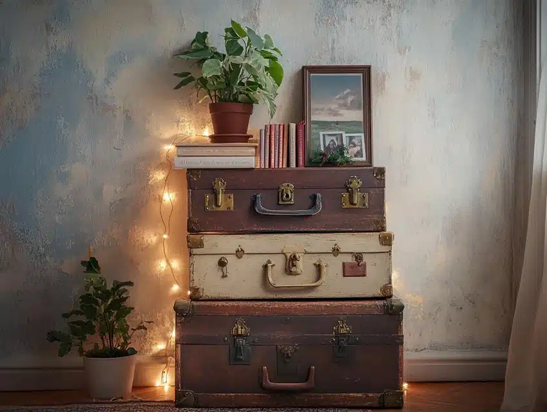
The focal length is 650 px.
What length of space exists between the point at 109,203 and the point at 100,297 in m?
0.49

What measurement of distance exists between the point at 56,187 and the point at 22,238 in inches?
11.4

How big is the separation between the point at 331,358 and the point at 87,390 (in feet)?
3.63

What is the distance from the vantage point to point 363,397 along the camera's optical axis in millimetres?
2643

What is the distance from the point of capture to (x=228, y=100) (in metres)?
2.91

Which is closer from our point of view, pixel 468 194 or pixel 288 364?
pixel 288 364

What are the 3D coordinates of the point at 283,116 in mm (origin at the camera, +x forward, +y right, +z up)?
(3104, 46, 427)

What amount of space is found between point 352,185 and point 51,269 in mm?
1497

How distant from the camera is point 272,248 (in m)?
2.71

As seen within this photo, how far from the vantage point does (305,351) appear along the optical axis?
265cm

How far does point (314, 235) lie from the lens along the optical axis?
2.73 m

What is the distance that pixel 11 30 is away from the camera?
3.09 m

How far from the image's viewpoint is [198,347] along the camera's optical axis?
2.66m

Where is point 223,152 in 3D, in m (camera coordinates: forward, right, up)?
(2.72, -0.21, 0.23)

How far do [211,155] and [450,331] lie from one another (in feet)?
4.76

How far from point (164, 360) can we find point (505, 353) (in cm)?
165

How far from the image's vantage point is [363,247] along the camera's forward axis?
2725 millimetres

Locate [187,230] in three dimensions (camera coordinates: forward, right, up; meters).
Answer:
(2.99, -0.40, -0.11)

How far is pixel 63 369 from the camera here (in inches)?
121

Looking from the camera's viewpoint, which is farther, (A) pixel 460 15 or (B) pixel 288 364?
(A) pixel 460 15
